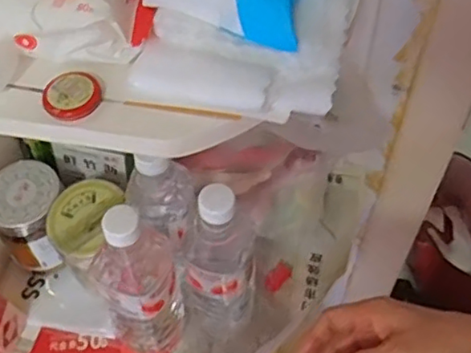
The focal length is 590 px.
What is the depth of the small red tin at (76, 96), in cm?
41.1
